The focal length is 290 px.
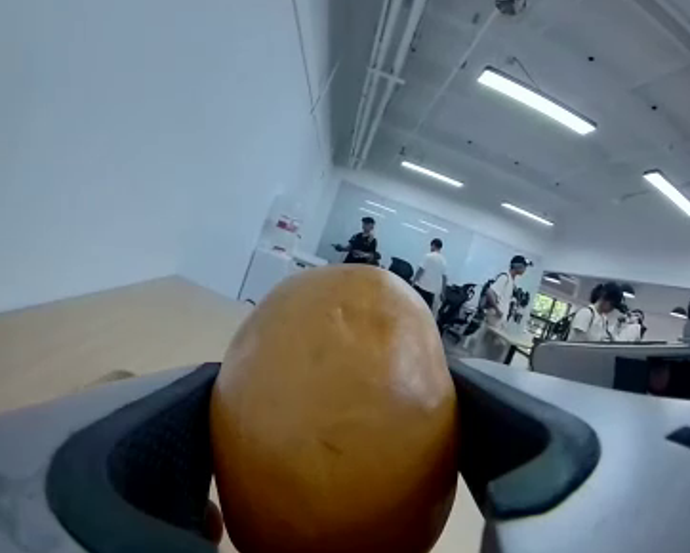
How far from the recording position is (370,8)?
1.875 metres

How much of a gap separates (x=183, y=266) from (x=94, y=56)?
889mm

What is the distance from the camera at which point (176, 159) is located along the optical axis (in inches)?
29.16

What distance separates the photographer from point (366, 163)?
4.715m

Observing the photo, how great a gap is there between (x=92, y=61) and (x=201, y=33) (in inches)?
13.99

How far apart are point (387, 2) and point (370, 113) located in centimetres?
176.5

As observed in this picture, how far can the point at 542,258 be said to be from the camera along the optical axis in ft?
16.378

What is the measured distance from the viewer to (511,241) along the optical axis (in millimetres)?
4879

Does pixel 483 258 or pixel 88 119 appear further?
pixel 483 258

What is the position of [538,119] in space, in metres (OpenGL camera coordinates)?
(2.566, 1.940, -3.000)

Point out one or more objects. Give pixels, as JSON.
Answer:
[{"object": "food", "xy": [336, 424]}]

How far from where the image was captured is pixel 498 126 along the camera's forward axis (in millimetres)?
3589

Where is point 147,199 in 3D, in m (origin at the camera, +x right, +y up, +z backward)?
(-0.564, 0.204, -0.696)

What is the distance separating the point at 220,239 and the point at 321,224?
11.393ft

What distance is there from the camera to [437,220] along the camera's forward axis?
4.850 m

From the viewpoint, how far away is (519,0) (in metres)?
0.990

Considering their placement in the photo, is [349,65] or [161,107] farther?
[349,65]

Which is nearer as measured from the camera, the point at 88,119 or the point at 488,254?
the point at 88,119
